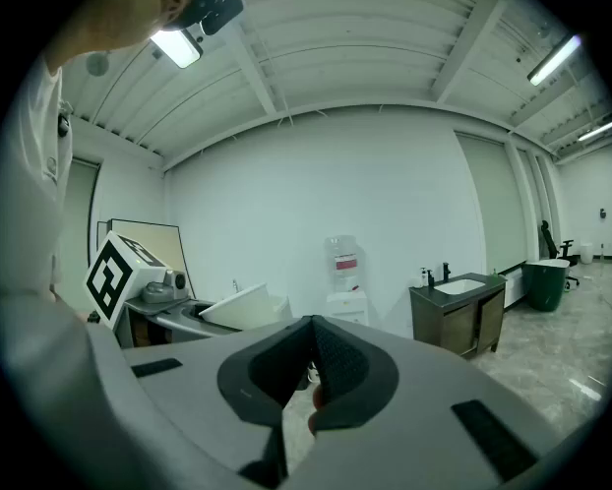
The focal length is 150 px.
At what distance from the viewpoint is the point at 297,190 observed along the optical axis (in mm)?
1377

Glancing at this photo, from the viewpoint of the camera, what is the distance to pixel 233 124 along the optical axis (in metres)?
1.303

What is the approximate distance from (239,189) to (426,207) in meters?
1.918

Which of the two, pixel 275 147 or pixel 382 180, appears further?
pixel 275 147

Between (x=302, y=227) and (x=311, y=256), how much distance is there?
0.905 ft

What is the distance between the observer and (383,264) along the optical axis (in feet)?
4.064

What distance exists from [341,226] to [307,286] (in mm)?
636

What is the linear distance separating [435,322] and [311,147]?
1.869 metres

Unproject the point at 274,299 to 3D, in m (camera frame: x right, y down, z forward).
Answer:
(-0.302, 0.516, 1.348)

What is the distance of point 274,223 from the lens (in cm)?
141.9

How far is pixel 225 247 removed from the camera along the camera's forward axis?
1.521 meters

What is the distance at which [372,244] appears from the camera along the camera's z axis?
49.48 inches

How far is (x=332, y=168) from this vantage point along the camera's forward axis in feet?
4.320

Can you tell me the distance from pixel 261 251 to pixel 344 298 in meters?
0.895

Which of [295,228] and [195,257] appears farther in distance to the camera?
[195,257]

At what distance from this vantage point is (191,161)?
1.656 metres

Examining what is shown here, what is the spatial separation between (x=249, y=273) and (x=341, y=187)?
4.066 ft

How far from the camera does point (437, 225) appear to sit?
113.7cm

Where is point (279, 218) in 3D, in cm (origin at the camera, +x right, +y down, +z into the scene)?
(-25.1, -25.0, 140.8)

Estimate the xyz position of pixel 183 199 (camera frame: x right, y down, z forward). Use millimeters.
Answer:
(-1679, -617, 1665)

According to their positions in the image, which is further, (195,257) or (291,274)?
(195,257)
